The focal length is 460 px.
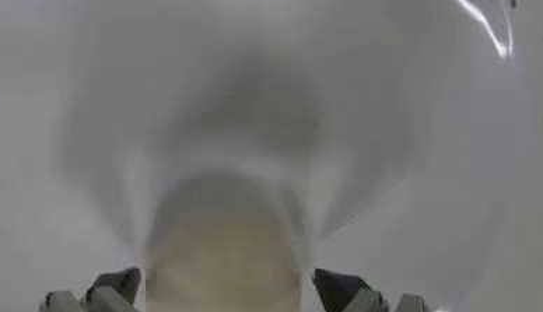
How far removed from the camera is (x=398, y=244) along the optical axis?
27.1 centimetres

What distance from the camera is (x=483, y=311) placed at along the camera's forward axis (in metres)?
0.29

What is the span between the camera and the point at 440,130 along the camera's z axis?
0.27 m

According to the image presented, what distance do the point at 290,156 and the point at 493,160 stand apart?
121mm

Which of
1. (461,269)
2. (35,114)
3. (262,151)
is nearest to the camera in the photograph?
(35,114)

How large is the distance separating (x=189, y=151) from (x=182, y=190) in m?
0.02

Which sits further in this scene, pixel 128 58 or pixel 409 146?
pixel 409 146

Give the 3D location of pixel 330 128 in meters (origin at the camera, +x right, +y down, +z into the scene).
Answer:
(0.031, -0.015, 0.256)

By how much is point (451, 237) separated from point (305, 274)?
0.299ft

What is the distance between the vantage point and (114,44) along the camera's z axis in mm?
224

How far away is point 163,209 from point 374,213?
0.12 m

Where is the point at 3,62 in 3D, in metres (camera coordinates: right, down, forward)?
(-0.130, -0.046, 0.208)

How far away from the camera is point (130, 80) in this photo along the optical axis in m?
0.23

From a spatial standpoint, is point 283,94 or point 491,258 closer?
point 283,94

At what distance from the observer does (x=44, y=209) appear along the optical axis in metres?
0.22

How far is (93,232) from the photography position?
8.86 inches

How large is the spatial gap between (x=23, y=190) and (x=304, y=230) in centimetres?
14.8

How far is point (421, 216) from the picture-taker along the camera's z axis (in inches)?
10.79

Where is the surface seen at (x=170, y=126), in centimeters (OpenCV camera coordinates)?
(-5.3, -1.5, 23.3)

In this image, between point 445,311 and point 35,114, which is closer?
point 35,114

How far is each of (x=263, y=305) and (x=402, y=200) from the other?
9.8 cm

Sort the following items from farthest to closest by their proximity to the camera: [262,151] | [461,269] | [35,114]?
1. [461,269]
2. [262,151]
3. [35,114]

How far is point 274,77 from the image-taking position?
246 millimetres
